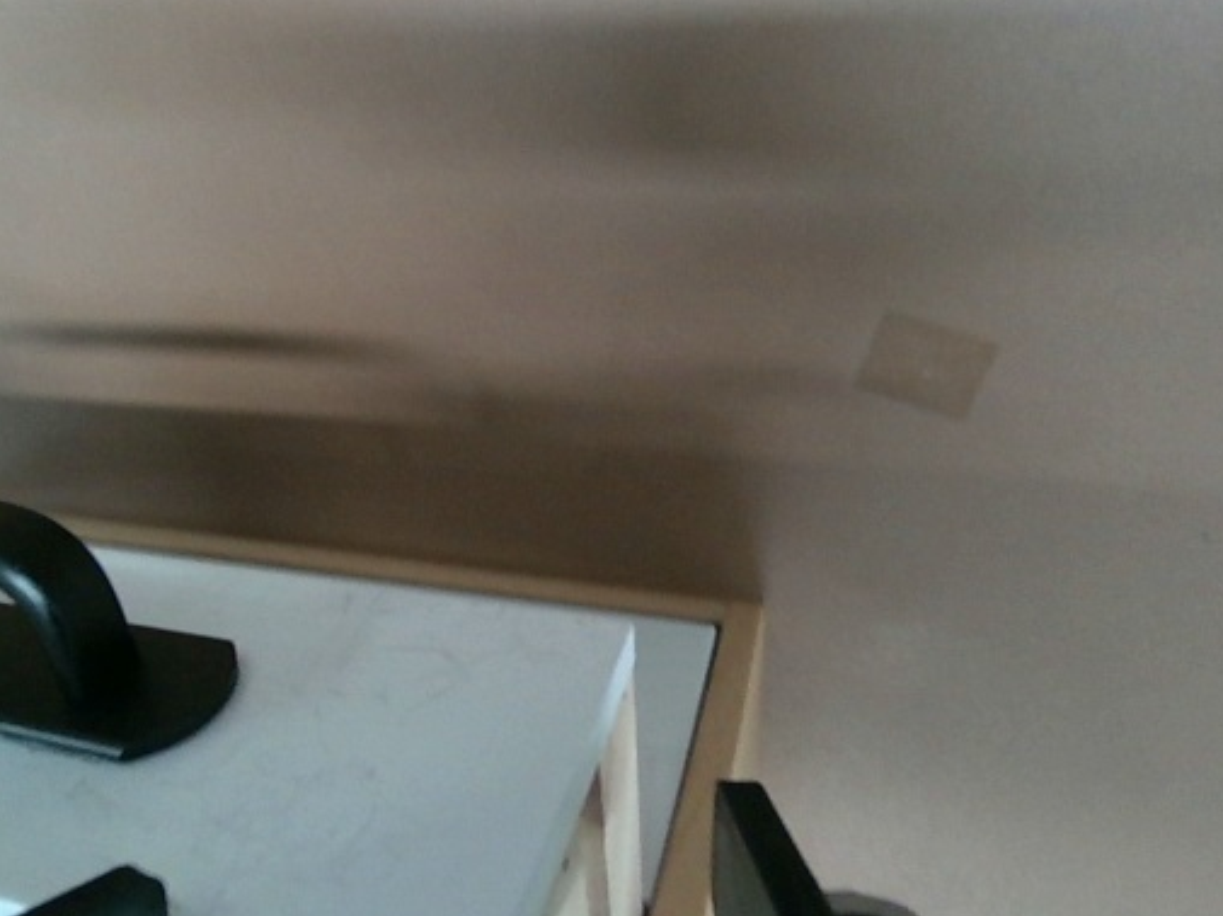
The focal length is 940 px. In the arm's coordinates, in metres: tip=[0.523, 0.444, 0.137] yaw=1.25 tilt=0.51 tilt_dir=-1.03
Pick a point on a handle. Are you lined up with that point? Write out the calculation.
Handle: pixel (8, 546)
Spot straight below the gripper: (624, 445)
Error right in the image ≈ -0.068 m
Error up in the image ≈ 0.047 m (measured in the arm's xy plane; from this camera angle, the point appears below the landing spot)
Image right, in the arm's axes = (cos(yaw), sin(yaw)) = (cos(1.25), sin(1.25)) = (0.315, 0.949)
Image up, in the arm's axes = (-sin(yaw), cos(yaw)) = (-0.949, 0.315)
Move = error right × image right + error up × image up = -0.068 × (0.315, 0.949) + 0.047 × (-0.949, 0.315) = (-0.066, -0.050) m
Goal = tip + move = (0.523, 0.444) + (-0.066, -0.050) = (0.457, 0.394) m
Length of the move = √((-0.066)² + (-0.050)²) = 0.083 m
Lined up (within 0.02 m)? 0.083 ≥ 0.02, so no
